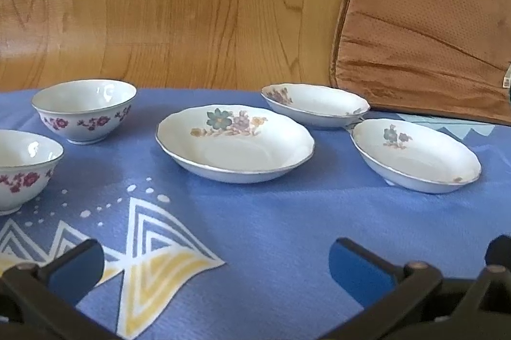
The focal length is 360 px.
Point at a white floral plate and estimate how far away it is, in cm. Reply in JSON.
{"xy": [224, 144], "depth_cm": 29.5}
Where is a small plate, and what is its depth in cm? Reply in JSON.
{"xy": [313, 100], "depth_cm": 40.7}
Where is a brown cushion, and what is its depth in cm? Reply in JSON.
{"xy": [433, 17], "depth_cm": 44.1}
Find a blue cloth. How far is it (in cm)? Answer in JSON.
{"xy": [211, 262], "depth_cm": 17.6}
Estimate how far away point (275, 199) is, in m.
0.232
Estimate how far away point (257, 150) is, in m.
0.289
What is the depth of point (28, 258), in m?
0.171
